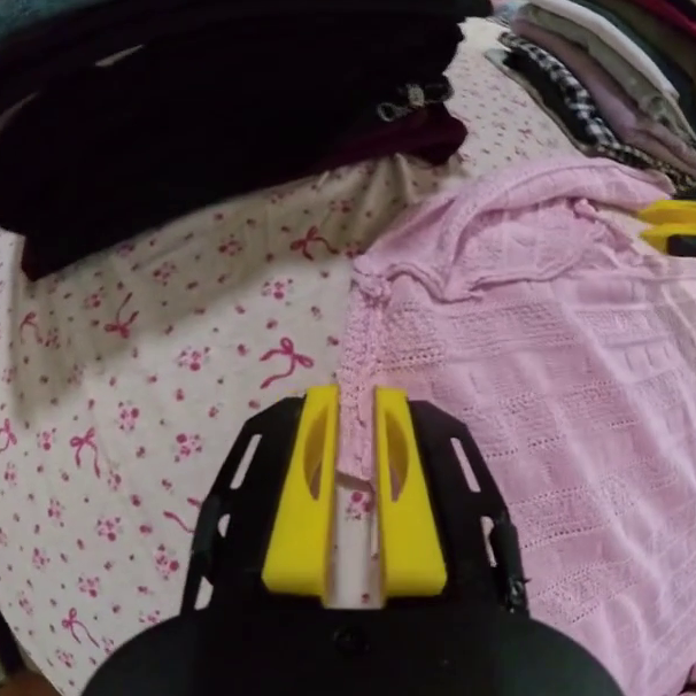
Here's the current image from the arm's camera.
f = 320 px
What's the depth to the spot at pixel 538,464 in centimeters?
20

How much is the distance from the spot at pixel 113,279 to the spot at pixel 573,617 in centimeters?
45

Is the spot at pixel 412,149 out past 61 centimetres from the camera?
no

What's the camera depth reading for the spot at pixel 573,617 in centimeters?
15

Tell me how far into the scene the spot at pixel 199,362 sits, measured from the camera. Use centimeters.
21

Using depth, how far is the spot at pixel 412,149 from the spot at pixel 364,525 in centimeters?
32

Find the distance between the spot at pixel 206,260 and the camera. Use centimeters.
24

